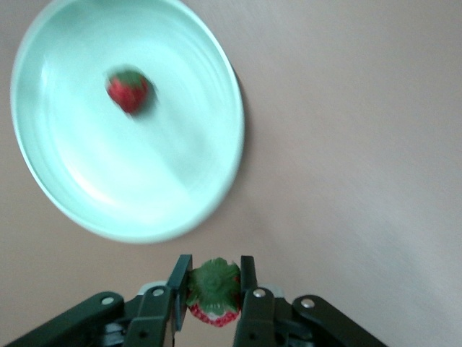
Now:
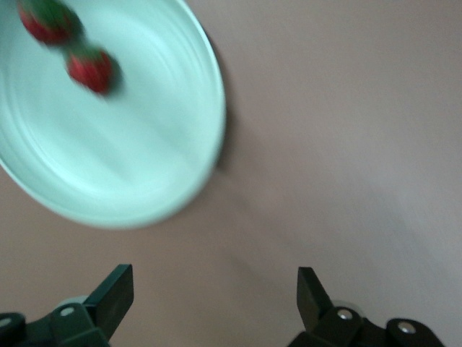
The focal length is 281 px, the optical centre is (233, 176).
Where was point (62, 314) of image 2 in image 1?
on the gripper
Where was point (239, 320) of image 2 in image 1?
out of view
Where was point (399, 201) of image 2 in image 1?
[407, 302]
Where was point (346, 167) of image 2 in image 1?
[360, 256]
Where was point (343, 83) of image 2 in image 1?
[373, 178]
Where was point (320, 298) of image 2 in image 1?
on the gripper
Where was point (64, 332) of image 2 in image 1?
on the gripper
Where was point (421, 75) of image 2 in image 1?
[451, 188]
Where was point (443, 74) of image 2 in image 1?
out of view
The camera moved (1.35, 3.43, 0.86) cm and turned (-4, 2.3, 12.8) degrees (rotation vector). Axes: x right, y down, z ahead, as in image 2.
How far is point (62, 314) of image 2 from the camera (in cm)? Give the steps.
Same point in image 1: it moves with the camera, so can't triangulate
Depth by eye ≈ 10.2 cm
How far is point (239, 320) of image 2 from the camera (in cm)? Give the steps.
Same point in image 1: out of view, so can't triangulate
Depth by eye ≈ 29.2 cm
